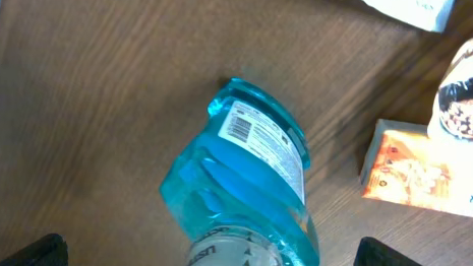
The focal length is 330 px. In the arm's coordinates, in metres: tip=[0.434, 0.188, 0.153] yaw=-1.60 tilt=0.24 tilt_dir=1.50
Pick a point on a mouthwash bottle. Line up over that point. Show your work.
Mouthwash bottle: pixel (231, 187)
Spot straight below the gripper: (224, 207)
Error right in the picture: about 0.001 m
Error up in the picture: about 0.001 m
Picture right, in the arm's axes = (cos(yaw), sin(yaw)) = (cos(-1.60), sin(-1.60)) = (-0.029, -1.000)
Picture up, in the arm's axes = (-sin(yaw), cos(yaw)) = (1.000, -0.029)
Move = error right * picture right + error up * picture up = 0.001 * (-0.029, -1.000) + 0.001 * (1.000, -0.029) = (0.001, -0.001) m
Goal = tip + move = (0.434, 0.188) + (0.001, -0.001) = (0.435, 0.187) m
Distance to move = sqrt(0.001^2 + (-0.001)^2) = 0.001 m
Lined up before the move (within 0.02 m)? 0.001 < 0.02, so yes
